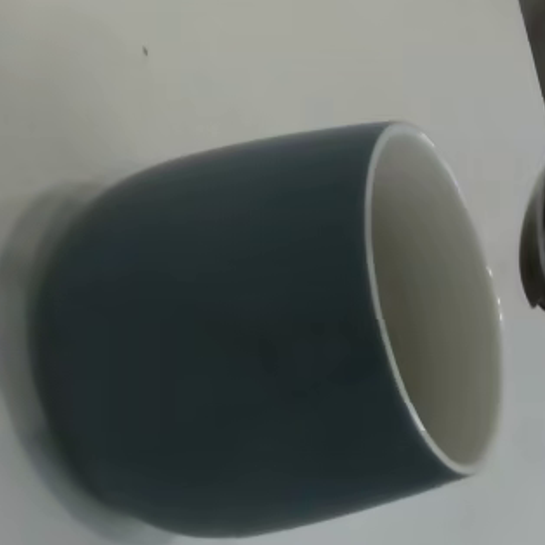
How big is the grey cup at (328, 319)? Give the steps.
Real span ≈ 11.3 cm
Edge pixels: (38, 393), (491, 279)
Span in the image = √((491 - 38)² + (393 - 279)²) = 467 px
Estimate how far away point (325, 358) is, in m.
0.203
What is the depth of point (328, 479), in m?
0.221
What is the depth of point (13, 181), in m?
0.259
